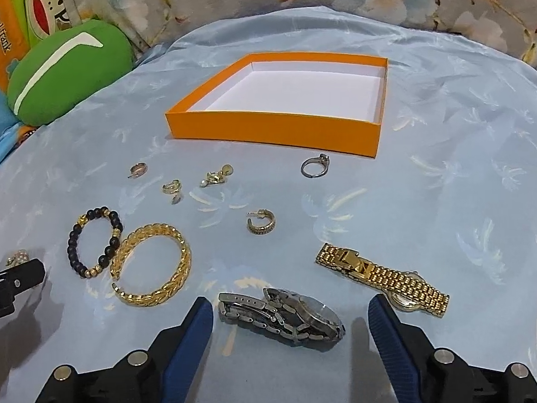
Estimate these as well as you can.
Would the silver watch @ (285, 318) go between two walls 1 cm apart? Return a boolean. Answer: false
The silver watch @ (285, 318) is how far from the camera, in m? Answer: 0.127 m
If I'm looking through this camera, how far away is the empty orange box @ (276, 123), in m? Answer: 0.220 m
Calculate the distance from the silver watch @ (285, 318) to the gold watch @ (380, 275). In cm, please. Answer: 5.5 cm
